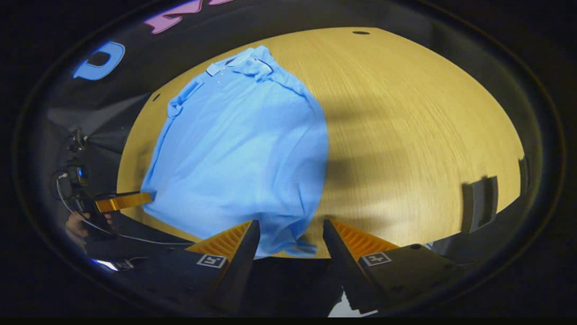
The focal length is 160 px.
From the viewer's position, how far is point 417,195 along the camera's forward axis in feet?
0.475

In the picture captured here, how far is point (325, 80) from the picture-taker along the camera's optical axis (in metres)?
0.238

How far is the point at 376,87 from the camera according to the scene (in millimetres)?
209

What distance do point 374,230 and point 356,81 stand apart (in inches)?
10.33

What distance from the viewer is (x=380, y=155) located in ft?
0.572

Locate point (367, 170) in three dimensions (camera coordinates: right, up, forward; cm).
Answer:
(9.4, -1.1, 17.3)

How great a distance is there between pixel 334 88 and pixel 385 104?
8.9 centimetres

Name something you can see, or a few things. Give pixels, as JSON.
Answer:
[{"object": "shirt", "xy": [240, 153]}]

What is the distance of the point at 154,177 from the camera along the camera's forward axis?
0.264 meters

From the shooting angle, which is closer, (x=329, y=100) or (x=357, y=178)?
(x=357, y=178)

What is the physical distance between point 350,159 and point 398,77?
241mm

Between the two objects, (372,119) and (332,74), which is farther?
(332,74)

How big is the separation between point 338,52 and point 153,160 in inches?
20.98

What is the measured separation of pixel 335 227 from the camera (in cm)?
12.6

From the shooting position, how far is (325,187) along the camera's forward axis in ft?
0.589

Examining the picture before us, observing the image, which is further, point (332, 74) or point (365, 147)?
point (332, 74)

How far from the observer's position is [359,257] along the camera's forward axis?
0.070 m

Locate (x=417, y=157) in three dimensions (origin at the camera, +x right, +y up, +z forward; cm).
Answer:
(17.5, 0.9, 15.9)
